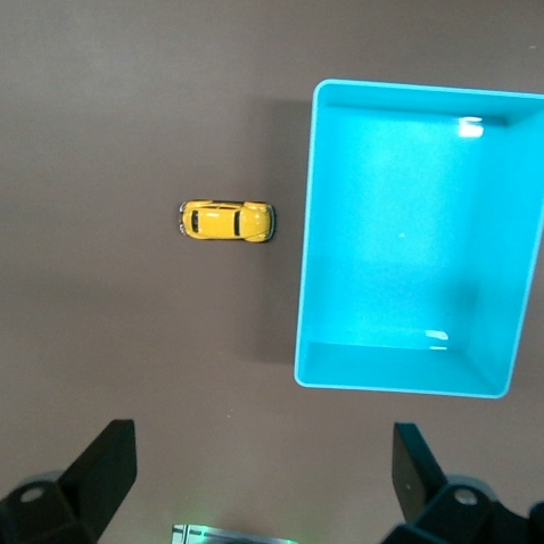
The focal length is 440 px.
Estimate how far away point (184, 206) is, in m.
0.530
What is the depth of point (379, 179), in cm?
52.8
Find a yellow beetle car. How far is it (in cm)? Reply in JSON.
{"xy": [228, 220], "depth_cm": 51.0}
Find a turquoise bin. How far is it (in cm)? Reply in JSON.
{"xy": [429, 179], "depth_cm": 52.7}
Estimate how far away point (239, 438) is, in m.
0.627
